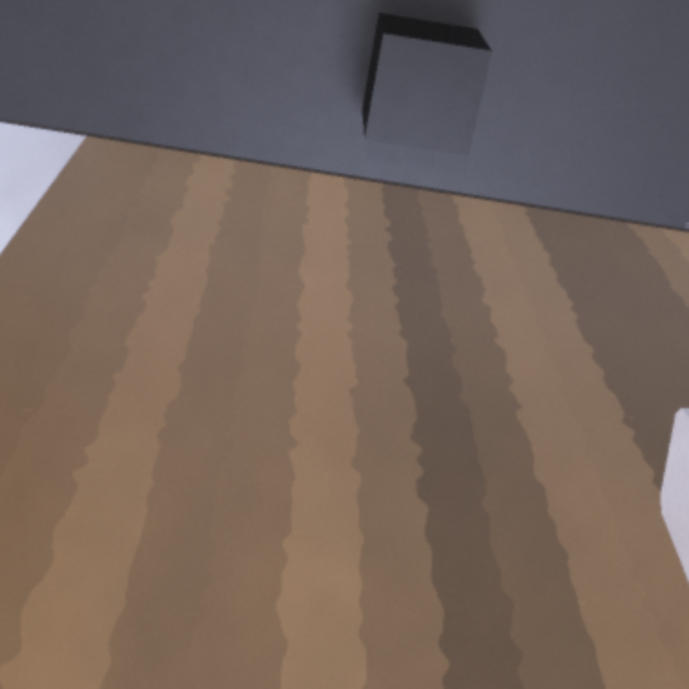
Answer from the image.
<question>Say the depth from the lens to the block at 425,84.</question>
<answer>roughly 29.5 centimeters</answer>
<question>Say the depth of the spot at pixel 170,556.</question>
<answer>roughly 62.0 centimeters</answer>
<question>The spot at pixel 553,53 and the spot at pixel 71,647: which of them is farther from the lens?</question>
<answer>the spot at pixel 71,647</answer>
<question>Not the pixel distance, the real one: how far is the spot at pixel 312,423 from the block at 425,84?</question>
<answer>roughly 50.2 centimeters</answer>
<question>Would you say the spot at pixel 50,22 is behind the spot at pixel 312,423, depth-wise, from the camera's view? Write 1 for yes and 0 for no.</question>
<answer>0</answer>
